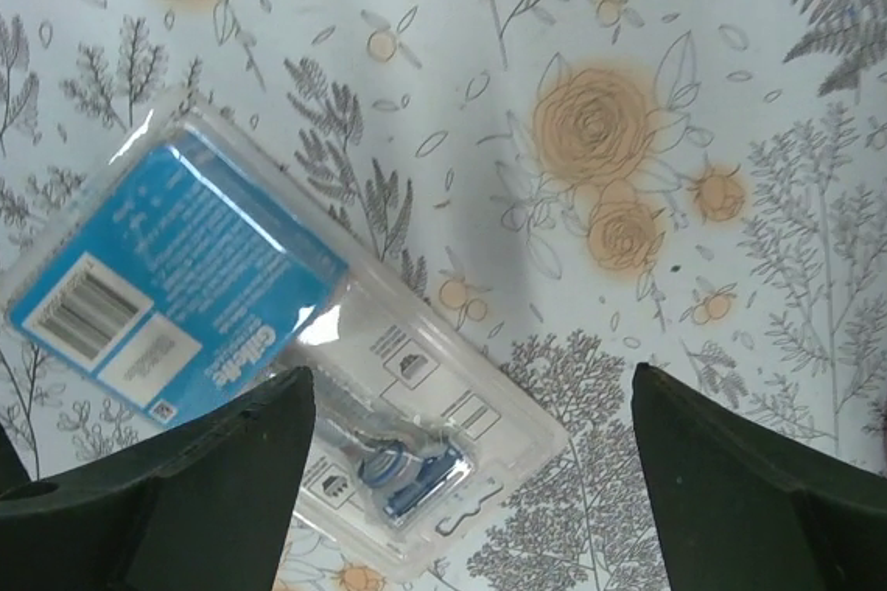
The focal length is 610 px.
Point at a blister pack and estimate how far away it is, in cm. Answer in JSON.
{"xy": [192, 276], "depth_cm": 19.3}
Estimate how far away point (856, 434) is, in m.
0.28
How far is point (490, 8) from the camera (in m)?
0.20
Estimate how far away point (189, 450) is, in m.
0.09
